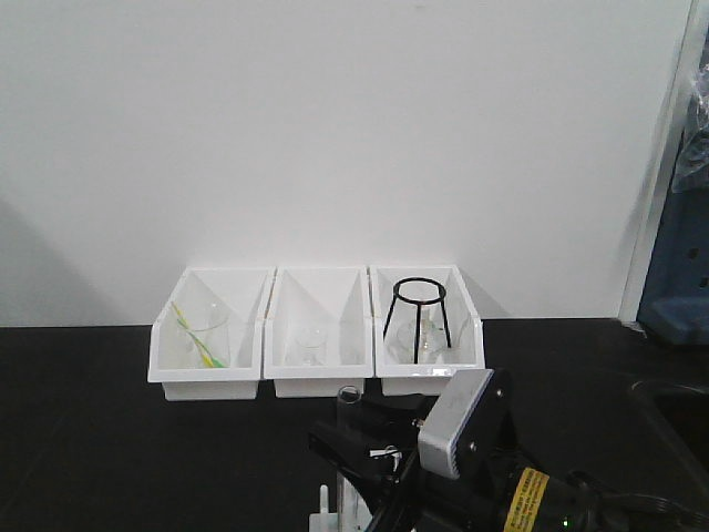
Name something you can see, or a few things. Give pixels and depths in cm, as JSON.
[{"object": "blue grey pegboard drying rack", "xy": [675, 298], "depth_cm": 95.7}, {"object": "small clear glass beaker", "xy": [314, 341], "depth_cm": 91.7}, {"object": "clear glassware under tripod", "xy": [399, 343], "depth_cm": 92.0}, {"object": "black wire tripod stand", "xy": [420, 292], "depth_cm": 95.8}, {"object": "large clear glass beaker", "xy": [206, 324], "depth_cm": 96.0}, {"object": "yellow green stirring rod", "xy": [209, 359], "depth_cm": 86.4}]
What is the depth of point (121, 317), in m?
0.987
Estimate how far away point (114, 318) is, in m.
0.987
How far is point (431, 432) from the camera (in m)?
0.305
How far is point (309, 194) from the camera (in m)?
0.898
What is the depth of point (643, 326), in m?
0.966
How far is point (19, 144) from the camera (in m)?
0.848
